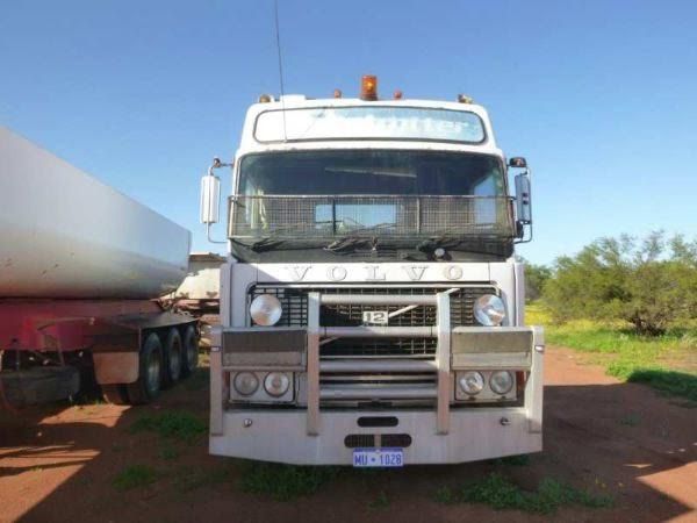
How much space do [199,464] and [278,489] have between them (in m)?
1.25

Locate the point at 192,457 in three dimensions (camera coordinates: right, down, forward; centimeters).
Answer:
(-153, 191, 604)

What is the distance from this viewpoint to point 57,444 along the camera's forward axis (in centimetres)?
661

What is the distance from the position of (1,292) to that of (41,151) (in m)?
1.39

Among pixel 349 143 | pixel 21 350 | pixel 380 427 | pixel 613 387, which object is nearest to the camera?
pixel 380 427

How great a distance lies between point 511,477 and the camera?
536 centimetres

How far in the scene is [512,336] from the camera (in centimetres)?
451

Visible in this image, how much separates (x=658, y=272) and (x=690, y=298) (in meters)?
1.21

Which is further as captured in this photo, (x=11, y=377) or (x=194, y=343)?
(x=194, y=343)

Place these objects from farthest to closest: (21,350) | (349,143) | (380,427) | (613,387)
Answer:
(613,387), (21,350), (349,143), (380,427)

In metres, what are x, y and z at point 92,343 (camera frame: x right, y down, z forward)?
(-3.06, 0.98, 7.39)

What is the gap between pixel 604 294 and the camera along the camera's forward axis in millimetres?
19750

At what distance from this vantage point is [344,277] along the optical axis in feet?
15.4

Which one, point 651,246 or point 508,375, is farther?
point 651,246

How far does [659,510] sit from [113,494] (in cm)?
422

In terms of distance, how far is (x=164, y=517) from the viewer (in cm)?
447

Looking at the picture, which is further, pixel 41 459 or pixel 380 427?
pixel 41 459

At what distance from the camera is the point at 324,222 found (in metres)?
5.04

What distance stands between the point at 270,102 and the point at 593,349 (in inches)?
558

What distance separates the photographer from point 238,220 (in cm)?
510

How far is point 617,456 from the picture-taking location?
614cm

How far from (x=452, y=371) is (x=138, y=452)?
3.54 meters

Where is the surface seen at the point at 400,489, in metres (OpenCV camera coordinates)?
(0.42, 1.84, 4.99)
